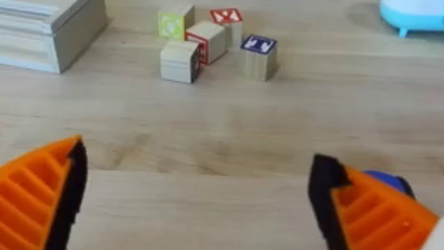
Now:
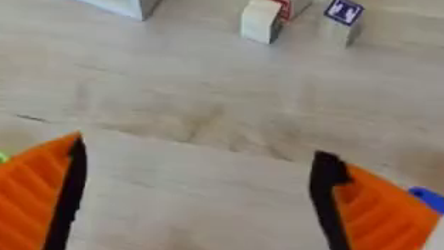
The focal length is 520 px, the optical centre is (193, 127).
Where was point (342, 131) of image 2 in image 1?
[275, 146]
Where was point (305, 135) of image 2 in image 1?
[238, 153]
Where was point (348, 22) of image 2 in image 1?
[264, 51]
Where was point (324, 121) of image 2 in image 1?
[254, 139]
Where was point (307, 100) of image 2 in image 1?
[234, 123]
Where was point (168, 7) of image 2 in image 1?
[86, 62]
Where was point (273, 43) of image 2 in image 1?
[194, 82]
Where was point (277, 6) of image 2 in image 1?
[194, 45]
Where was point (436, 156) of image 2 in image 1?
[372, 159]
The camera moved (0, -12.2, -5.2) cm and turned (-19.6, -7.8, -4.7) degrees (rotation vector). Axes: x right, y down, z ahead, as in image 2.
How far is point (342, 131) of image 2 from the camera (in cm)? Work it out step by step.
Same point in image 1: (275, 146)
Lens distortion: small
With the camera's turn undone = (275, 146) rotated by (19.6, 7.8, 4.7) degrees = (362, -29)
Disparity in y = -29 − 131 = -160 px
Pixels from centre = -29 − 127 = -156 px
Depth = (focal length × move down − pixels from centre × move ahead) / disparity = (520 × (-12.2) − (-156) × (-5.2)) / (-160) = (-6344 − 811.2) / (-160) = -7155.2 / (-160) = 44.7 cm
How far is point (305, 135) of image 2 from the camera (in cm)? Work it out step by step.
Same point in image 1: (238, 153)
Lens distortion: small
With the camera's turn undone = (238, 153) rotated by (19.6, 7.8, 4.7) degrees = (320, -24)
Disparity in y = -24 − 135 = -159 px
Pixels from centre = -24 − 127 = -151 px
Depth = (focal length × move down − pixels from centre × move ahead) / disparity = (520 × (-12.2) − (-151) × (-5.2)) / (-159) = (-6344 − 785.2) / (-159) = -7129.2 / (-159) = 44.8 cm
